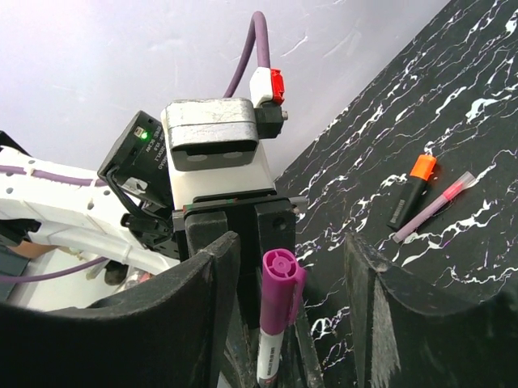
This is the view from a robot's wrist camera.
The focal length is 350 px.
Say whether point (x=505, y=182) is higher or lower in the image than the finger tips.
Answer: higher
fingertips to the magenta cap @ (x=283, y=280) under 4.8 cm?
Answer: yep
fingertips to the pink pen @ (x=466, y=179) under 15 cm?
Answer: nope
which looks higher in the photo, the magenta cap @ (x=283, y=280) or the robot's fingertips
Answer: the robot's fingertips
